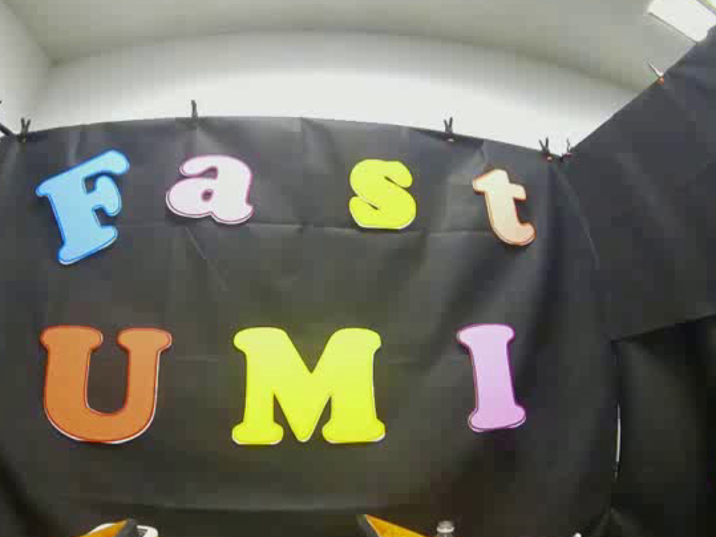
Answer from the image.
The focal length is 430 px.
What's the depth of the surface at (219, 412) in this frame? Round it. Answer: 80 centimetres
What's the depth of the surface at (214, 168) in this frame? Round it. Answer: 109 centimetres
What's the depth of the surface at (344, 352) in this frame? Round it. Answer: 93 centimetres
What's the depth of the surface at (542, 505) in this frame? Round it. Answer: 81 centimetres
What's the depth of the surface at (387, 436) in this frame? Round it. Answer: 86 centimetres
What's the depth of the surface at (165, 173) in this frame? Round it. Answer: 105 centimetres
